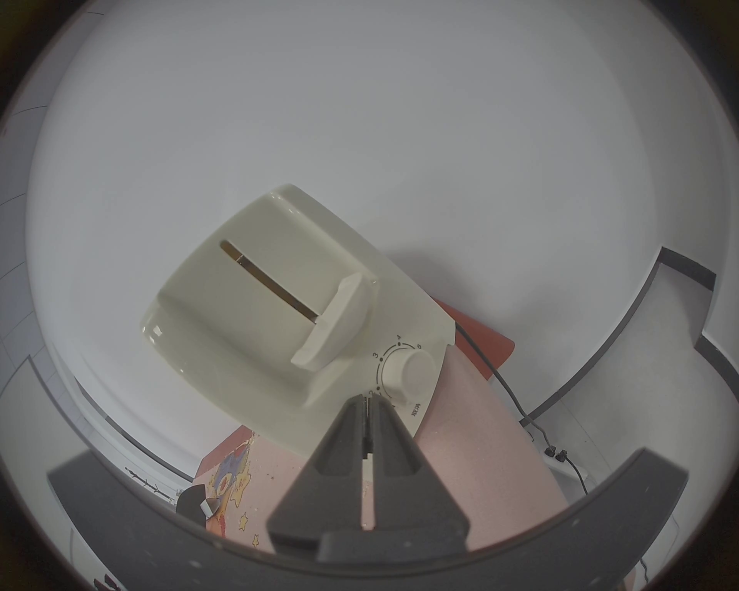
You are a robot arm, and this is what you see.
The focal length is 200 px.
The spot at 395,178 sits 22.9 cm from the camera.
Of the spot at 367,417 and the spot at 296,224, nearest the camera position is the spot at 367,417.
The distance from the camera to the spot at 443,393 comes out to 11.6 cm.
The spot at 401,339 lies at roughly 10.8 cm from the camera.
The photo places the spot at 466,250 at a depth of 27.1 cm.
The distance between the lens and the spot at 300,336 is 8.9 cm.
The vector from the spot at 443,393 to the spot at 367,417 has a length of 6.4 cm.
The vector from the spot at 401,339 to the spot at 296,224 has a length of 8.4 cm.
